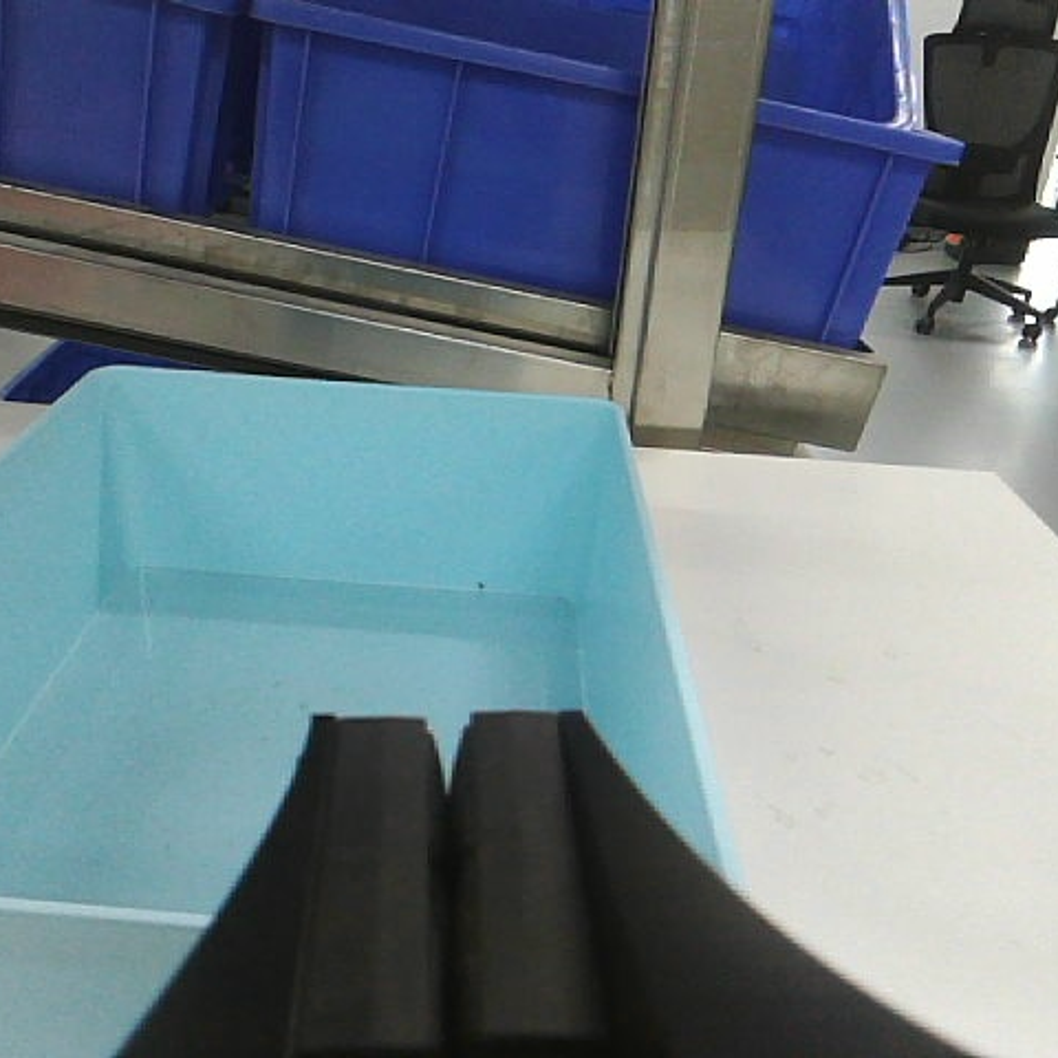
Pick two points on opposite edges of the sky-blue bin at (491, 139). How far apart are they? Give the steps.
True size ≈ 24.2 cm
Opposite edges: (260, 112), (632, 156)
Apparent size = √((632 - 260)² + (156 - 112)²) = 375 px
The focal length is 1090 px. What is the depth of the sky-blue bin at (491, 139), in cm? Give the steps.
Depth = focal length × true size / apparent size = 1090 × 24.2 / 375 = 70.3 cm
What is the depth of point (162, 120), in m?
0.72
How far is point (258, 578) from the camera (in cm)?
52.2
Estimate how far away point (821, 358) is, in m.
0.73
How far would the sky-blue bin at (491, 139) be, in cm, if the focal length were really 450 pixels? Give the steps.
Depth = focal length × true size / apparent size = 450 × 24.2 / 375 = 29.0 cm
